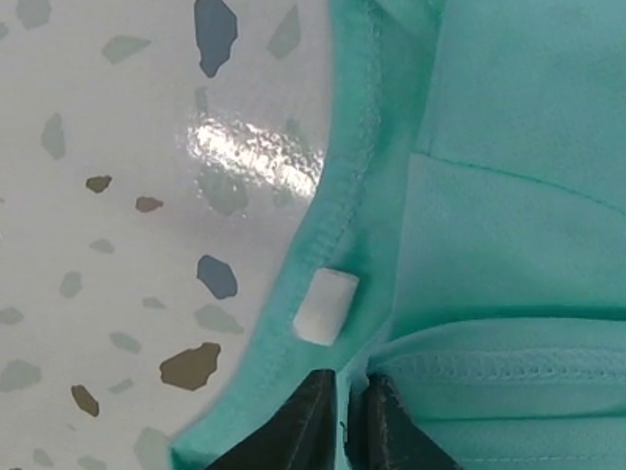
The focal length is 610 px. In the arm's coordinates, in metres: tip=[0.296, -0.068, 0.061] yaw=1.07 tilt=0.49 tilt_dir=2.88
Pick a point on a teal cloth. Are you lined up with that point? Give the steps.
Teal cloth: pixel (595, 201)
Spot straight below the gripper: (374, 309)
Gap right in the picture ≈ 0.060 m
Gap up in the picture ≈ 0.038 m
Picture right, in the arm's axes = (cos(yaw), sin(yaw)) = (cos(1.07), sin(1.07)) = (0.480, 0.877)
Picture up, in the arm's axes = (-sin(yaw), cos(yaw)) = (-0.877, 0.480)
Move = gap right * picture right + gap up * picture up = 0.060 * (0.480, 0.877) + 0.038 * (-0.877, 0.480) = (-0.005, 0.071) m
New position = tip + move = (0.296, -0.068) + (-0.005, 0.071) = (0.291, 0.003) m
Distance to move = sqrt((-0.005)^2 + 0.071^2) = 0.071 m
Lined up (within 0.02 m)? 0.071 >= 0.02, so no
